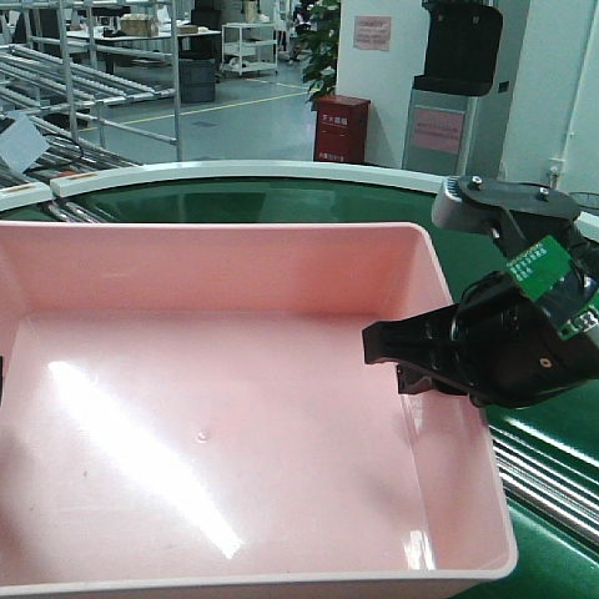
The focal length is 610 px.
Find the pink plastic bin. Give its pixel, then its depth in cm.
(185, 407), 45.6 cm
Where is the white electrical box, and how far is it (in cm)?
(13, 139), 196.9 cm
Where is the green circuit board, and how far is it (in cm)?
(543, 273), 28.0 cm
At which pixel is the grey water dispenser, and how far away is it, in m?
(457, 120), 3.304 m
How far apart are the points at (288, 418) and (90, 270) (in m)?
0.18
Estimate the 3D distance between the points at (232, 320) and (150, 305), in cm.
6.9
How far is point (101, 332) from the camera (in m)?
0.49
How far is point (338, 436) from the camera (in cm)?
44.4
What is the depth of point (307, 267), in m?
0.47
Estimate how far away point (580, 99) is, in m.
3.27
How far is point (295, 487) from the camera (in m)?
0.42
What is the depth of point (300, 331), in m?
0.50
